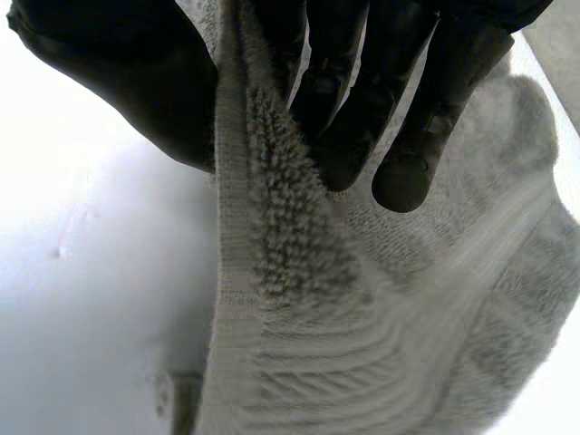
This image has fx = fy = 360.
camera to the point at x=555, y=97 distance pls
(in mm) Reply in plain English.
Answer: The camera sees the point at x=555, y=97 at a depth of 523 millimeters.
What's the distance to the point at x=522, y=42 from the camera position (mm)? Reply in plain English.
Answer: The point at x=522, y=42 sits 550 millimeters from the camera.
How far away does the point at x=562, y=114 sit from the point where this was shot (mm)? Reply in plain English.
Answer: Along the camera's viewing axis, the point at x=562, y=114 is 506 millimeters out.
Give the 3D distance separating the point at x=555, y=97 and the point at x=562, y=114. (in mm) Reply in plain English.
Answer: The point at x=562, y=114 lies at a distance from the point at x=555, y=97 of about 34 millimeters.
